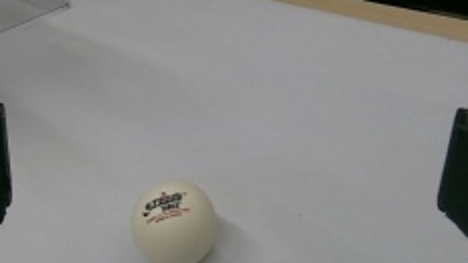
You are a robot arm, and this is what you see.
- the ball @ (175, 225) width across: 3.7 cm.
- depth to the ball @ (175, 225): 18.9 cm.
